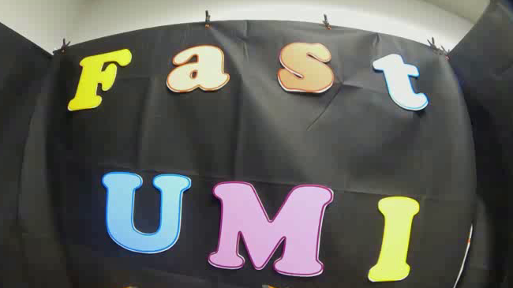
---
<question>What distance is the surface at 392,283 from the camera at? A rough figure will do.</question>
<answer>63 cm</answer>
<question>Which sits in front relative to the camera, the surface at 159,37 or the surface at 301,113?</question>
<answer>the surface at 301,113</answer>
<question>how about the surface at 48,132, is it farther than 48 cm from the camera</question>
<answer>yep</answer>
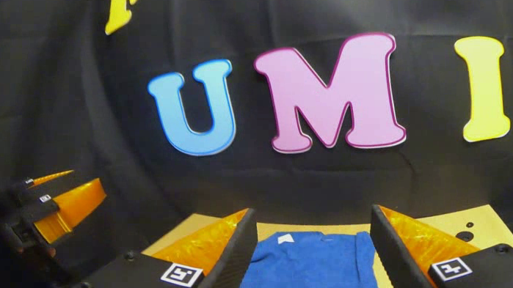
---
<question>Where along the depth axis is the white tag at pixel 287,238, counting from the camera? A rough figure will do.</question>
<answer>69 cm</answer>
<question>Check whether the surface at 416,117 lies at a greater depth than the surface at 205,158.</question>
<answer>nope</answer>
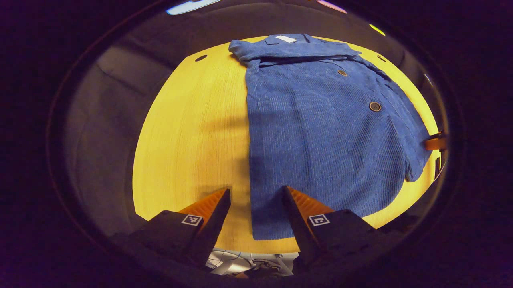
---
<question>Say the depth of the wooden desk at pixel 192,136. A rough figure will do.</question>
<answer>20 cm</answer>
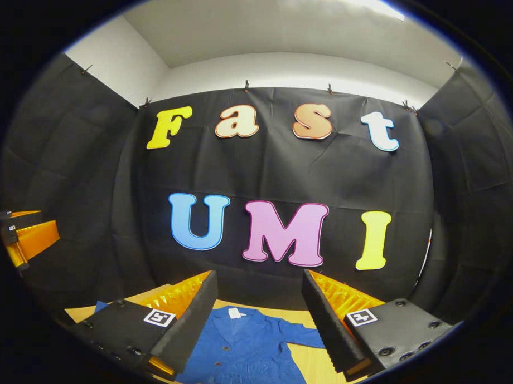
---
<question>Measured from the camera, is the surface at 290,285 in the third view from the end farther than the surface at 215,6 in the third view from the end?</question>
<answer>nope</answer>
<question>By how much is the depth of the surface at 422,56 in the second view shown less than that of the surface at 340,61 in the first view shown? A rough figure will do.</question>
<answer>52 cm</answer>
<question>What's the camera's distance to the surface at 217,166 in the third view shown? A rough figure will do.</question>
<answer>17 cm</answer>
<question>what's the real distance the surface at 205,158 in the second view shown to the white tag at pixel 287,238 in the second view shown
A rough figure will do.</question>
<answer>39 cm</answer>
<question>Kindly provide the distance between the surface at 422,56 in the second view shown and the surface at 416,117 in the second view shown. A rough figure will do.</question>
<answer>17 cm</answer>
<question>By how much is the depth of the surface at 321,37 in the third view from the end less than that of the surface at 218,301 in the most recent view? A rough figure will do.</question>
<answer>26 cm</answer>
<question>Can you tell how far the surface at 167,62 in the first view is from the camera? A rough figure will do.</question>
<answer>93 cm</answer>
